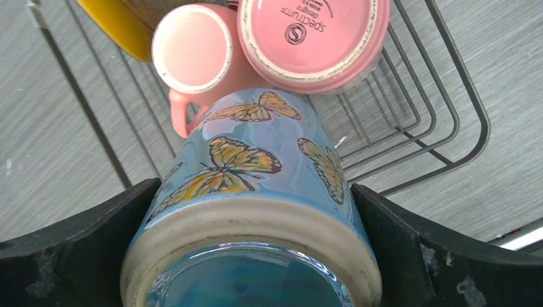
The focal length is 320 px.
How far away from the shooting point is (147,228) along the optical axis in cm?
8.7

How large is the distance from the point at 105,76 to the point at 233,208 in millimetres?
364

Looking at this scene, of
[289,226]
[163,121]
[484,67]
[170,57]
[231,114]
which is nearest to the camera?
[289,226]

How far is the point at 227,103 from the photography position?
0.460 feet

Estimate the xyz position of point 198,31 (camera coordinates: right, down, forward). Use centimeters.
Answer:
(-4.8, -8.0, 20.8)

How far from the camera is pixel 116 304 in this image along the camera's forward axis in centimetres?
9.8

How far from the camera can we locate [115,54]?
0.367 metres

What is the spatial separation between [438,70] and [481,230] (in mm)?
154

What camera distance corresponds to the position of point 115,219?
98 millimetres

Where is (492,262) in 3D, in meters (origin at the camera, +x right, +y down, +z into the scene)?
(0.039, 0.019, 0.058)

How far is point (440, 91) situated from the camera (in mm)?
293

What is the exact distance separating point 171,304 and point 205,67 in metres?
0.158

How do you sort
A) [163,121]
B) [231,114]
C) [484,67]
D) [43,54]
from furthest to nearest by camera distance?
[43,54], [163,121], [484,67], [231,114]

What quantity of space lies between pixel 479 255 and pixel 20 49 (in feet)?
1.687

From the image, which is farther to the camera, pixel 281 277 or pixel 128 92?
pixel 128 92

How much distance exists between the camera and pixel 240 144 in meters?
0.107

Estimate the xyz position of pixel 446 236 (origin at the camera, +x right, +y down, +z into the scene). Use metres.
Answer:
(0.045, 0.022, 0.085)

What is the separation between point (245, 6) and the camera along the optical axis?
186 millimetres

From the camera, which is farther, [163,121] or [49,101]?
[49,101]

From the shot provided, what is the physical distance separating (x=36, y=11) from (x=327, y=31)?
1.290 ft

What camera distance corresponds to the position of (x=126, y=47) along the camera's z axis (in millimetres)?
239

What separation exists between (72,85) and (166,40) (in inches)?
9.76

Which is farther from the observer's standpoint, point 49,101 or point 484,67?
point 49,101
